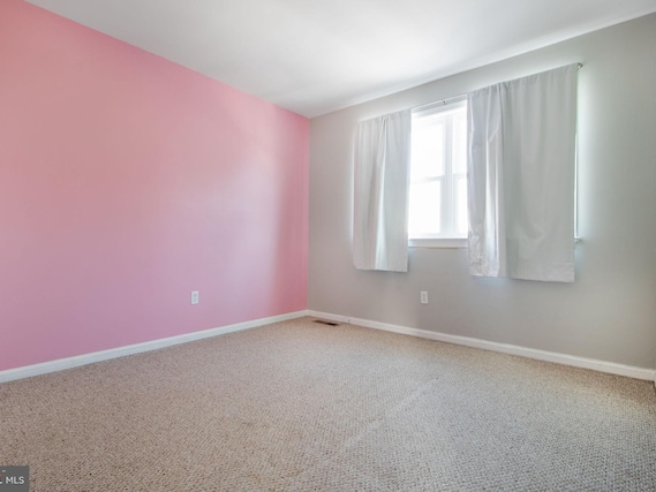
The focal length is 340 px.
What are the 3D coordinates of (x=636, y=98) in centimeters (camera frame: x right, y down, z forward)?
(207, -99, 235)

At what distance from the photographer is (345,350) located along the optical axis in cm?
287

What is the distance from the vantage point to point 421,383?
221 centimetres

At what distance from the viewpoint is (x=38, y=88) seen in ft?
7.33

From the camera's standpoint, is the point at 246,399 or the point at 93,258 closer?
the point at 246,399

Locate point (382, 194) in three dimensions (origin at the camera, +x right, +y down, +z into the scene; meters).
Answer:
(0.56, -0.54, 3.55)

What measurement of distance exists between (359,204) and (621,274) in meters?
2.25

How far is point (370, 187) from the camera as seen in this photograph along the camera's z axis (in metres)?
3.69

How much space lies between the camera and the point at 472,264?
298 centimetres

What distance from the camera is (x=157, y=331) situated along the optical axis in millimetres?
2881

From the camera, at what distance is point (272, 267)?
154 inches

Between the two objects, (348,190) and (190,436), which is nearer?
(190,436)

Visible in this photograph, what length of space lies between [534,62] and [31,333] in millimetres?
4157

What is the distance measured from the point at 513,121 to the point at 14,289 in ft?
12.4

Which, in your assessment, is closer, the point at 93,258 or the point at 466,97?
the point at 93,258

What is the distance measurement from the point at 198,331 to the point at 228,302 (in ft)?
1.33

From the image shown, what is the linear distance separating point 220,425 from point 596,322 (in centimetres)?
260

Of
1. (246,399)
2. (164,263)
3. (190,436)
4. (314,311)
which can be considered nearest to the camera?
(190,436)

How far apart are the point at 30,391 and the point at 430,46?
3637mm

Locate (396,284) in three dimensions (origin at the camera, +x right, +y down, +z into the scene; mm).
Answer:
(701, 393, 3561)

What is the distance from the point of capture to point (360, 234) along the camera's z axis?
12.3ft

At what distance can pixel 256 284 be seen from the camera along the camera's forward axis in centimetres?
372

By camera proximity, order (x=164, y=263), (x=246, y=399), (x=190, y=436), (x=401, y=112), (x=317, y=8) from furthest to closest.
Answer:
1. (x=401, y=112)
2. (x=164, y=263)
3. (x=317, y=8)
4. (x=246, y=399)
5. (x=190, y=436)
